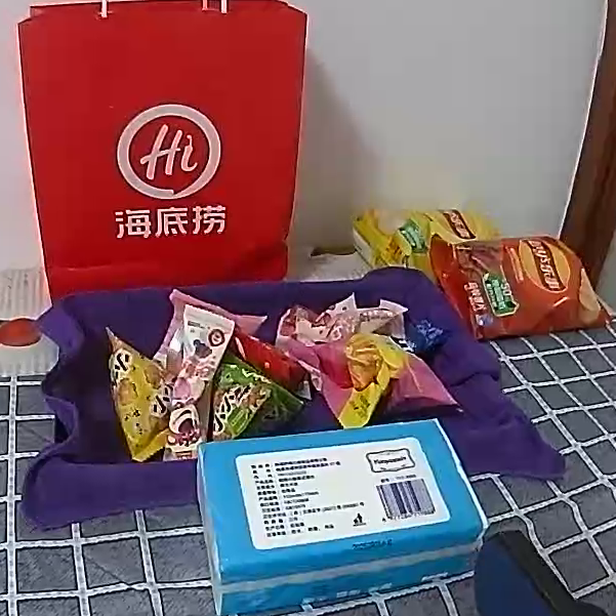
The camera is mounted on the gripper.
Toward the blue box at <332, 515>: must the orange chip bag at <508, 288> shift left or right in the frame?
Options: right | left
left
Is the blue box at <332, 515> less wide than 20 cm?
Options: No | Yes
Yes
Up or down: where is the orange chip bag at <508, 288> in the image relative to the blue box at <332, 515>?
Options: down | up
up
